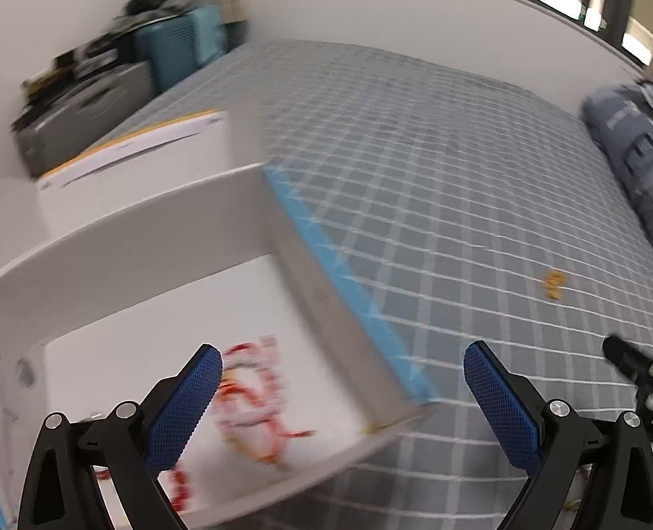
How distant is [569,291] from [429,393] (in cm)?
35.1

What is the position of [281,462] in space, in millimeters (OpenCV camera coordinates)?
(-39, 163, 208)

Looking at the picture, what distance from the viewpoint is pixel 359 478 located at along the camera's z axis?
20.2cm

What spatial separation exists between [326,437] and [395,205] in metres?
0.320

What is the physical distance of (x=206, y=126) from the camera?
16.22 inches

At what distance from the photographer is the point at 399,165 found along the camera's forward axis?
500 mm

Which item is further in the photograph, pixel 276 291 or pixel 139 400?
pixel 276 291

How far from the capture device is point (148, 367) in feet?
0.805

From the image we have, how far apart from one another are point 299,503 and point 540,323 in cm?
32.8

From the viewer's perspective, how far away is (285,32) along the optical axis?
0.946 meters

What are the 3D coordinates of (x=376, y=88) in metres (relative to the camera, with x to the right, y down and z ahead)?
(0.136, -0.504, 0.749)

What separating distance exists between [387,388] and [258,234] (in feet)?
0.669

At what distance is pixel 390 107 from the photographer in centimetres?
68.2

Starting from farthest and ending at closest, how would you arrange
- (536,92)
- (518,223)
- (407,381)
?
(536,92), (518,223), (407,381)

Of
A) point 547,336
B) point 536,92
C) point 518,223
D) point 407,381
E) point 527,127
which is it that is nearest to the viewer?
point 407,381

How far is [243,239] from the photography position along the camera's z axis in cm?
30.4

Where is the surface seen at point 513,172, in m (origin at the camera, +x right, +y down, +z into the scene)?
(0.403, -0.203, 0.542)

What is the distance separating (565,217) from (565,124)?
607mm

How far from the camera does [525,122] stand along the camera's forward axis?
0.705 metres

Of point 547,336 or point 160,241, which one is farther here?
point 547,336

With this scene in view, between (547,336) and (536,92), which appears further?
(536,92)

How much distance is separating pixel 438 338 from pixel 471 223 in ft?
0.694

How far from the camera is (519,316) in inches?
11.87
